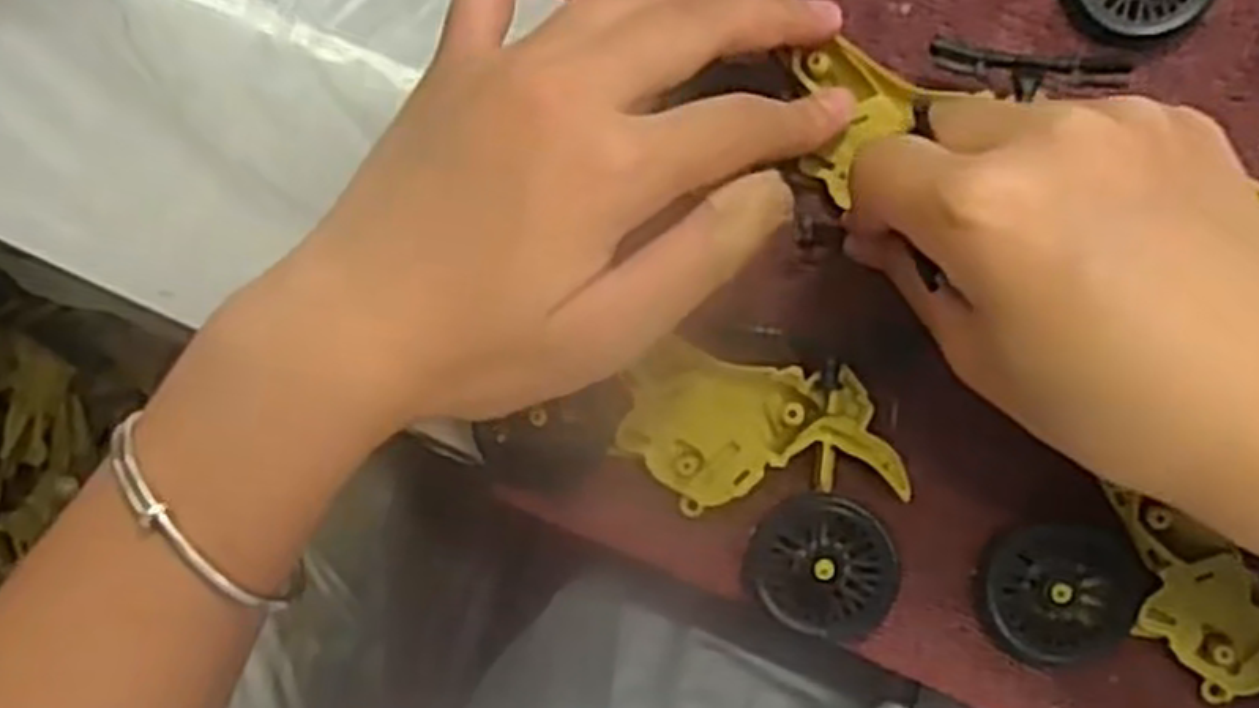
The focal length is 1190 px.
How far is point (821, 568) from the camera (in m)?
0.30
